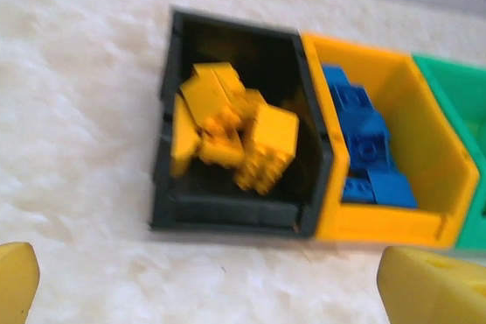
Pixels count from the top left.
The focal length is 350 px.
Is the gripper currently to the right of the orange bin @ (385, 221), so that it must move left?
no
sideways offset the black bin @ (219, 213) vs gripper
Roughly is fine.
right by 9mm
How far must you still advance to be level with the black bin @ (219, 213)? Roughly is fine.
121mm
